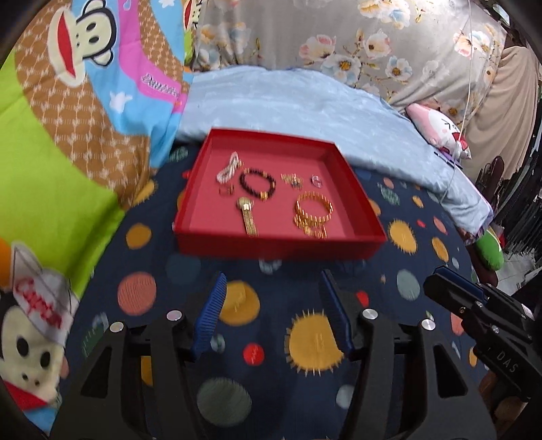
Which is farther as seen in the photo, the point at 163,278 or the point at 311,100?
the point at 311,100

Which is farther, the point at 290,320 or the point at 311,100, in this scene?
the point at 311,100

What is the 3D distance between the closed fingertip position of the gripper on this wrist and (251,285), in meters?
0.090

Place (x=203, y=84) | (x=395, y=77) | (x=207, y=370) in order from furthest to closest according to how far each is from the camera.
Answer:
(x=395, y=77) > (x=203, y=84) > (x=207, y=370)

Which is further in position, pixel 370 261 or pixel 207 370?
pixel 370 261

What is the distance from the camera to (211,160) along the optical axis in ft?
1.144

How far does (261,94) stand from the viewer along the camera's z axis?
1.919 ft

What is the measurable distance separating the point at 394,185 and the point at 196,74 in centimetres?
83.2

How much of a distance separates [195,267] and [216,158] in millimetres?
214

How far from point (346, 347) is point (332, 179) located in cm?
34.3

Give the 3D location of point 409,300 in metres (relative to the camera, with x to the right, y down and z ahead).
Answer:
(0.188, 0.110, 0.223)

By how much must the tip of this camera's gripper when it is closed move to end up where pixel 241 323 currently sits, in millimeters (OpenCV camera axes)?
(-28, 65, 52)

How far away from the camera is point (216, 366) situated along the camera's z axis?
0.486ft

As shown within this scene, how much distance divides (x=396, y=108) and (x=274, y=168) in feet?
3.611

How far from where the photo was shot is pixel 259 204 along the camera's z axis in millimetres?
297

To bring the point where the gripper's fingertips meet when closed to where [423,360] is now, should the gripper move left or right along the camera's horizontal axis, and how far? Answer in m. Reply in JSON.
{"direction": "right", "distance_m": 0.052}

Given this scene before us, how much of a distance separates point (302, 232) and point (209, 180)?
6.43 inches

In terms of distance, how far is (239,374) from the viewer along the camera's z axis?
147mm

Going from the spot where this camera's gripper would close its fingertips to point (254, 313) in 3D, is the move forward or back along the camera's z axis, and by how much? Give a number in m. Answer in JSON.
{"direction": "forward", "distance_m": 0.061}

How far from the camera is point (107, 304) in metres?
0.157

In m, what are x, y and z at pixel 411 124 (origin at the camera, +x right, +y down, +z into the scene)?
(0.791, -0.543, 0.889)

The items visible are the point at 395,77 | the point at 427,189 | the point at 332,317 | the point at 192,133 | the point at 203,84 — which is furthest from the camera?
the point at 395,77

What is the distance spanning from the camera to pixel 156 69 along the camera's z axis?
14.71 inches

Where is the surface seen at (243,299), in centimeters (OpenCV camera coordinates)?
(-2.8, 8.1, 20.0)

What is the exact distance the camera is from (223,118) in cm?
39.9

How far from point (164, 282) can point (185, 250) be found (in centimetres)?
4.2

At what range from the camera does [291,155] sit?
1.288ft
